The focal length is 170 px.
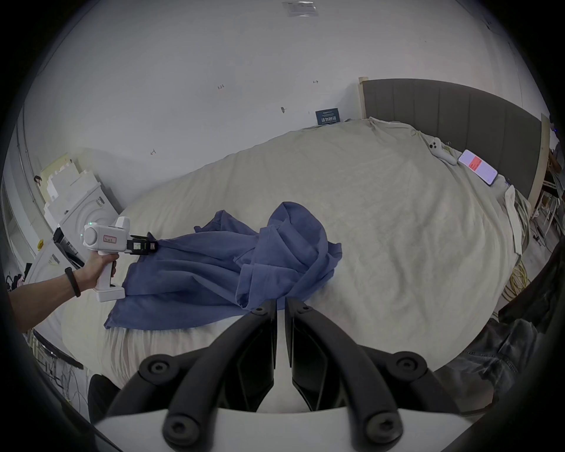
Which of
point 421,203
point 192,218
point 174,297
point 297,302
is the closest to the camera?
point 297,302

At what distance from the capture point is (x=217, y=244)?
0.31 metres

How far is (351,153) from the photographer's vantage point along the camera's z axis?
0.52m

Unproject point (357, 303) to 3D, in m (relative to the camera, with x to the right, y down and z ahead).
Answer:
(0.101, 0.105, 0.197)

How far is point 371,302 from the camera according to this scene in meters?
0.19

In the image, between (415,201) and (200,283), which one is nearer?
(200,283)

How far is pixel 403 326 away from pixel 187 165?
4.460 ft

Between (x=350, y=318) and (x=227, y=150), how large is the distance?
1.18 meters

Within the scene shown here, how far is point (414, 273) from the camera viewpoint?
0.20 meters

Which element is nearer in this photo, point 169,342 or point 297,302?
point 297,302

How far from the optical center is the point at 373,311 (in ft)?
0.60

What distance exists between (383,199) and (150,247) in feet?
1.90

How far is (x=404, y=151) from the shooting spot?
0.45 m

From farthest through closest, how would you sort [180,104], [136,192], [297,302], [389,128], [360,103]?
[136,192] → [360,103] → [180,104] → [389,128] → [297,302]

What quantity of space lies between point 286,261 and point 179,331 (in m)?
0.23

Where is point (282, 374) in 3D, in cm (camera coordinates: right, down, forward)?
(-0.1, 18.0, 15.2)

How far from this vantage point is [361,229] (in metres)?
0.28

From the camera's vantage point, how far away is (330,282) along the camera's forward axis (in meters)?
0.23

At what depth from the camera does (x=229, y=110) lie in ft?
2.90

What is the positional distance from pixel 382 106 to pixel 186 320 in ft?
4.10

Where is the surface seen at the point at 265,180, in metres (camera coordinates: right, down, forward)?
(-0.056, -0.146, 0.518)

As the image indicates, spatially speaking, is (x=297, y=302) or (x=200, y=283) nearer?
(x=297, y=302)

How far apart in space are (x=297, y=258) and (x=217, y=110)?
111.8cm
